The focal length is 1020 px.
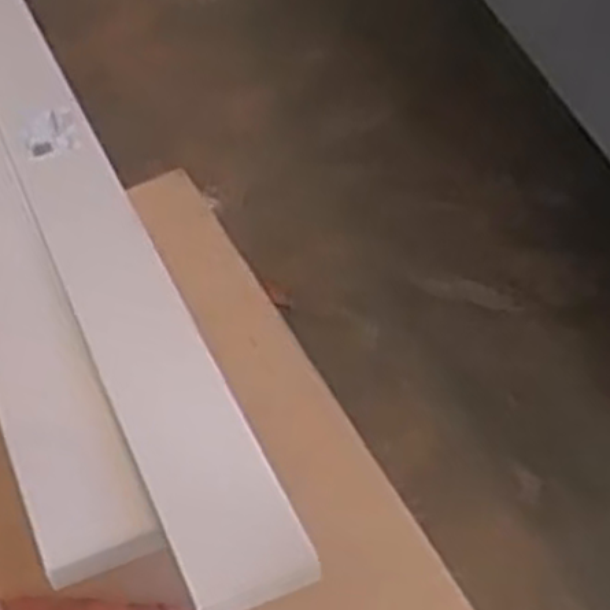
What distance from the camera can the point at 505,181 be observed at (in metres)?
0.869

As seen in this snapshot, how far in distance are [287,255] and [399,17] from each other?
0.252 metres

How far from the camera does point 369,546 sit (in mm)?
547

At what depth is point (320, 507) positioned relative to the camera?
56.1 cm

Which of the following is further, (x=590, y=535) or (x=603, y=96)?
(x=603, y=96)

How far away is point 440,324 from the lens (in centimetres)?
79.2

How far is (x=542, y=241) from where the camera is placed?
32.83 inches

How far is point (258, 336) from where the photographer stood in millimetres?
616

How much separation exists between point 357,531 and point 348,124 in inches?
17.75

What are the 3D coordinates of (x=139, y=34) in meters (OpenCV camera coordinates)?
(-0.152, -0.241, 0.954)

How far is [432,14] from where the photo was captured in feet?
3.024

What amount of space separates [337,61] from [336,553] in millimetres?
525

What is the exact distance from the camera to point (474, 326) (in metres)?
0.794

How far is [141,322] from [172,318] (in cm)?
1.8

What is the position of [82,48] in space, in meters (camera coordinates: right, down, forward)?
(-0.200, -0.227, 0.936)

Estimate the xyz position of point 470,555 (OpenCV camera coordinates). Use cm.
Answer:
(11.0, 16.6, 66.9)

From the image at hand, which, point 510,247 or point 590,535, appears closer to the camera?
point 590,535

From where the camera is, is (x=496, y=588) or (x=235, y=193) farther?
(x=235, y=193)

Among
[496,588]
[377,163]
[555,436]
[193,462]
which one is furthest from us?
[377,163]

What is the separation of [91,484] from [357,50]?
0.567 meters

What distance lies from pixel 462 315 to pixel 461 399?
7.6 centimetres

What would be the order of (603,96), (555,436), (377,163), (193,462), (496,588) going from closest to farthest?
(193,462) → (496,588) → (555,436) → (603,96) → (377,163)

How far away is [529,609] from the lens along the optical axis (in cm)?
64.8
